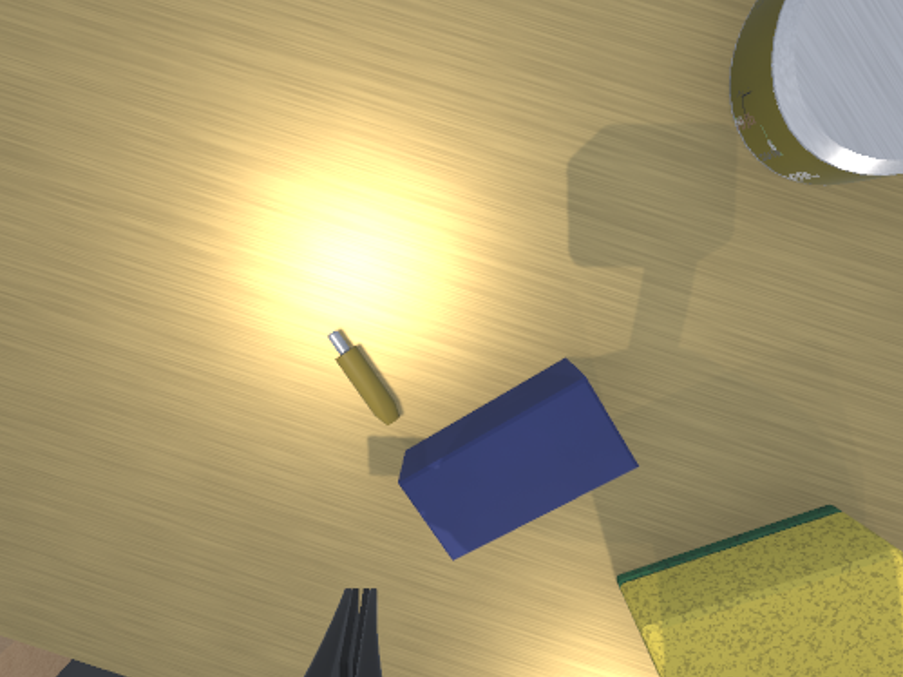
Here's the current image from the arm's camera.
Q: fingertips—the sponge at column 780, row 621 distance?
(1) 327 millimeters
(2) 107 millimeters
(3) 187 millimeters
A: 3
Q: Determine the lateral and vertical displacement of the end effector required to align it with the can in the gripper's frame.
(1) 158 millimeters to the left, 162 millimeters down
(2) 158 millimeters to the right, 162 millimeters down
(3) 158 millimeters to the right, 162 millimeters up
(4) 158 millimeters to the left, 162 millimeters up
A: 3
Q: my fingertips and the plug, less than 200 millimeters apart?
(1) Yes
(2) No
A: 1
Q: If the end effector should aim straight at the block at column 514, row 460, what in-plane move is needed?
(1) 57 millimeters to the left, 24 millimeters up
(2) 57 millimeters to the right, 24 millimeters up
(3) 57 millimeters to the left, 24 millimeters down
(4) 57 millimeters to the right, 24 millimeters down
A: 2
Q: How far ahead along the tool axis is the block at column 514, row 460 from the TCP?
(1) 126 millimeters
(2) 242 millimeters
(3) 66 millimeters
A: 3
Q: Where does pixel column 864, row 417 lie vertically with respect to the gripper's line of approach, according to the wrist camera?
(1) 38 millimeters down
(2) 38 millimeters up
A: 2
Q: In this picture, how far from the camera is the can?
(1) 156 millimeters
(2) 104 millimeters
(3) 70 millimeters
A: 1
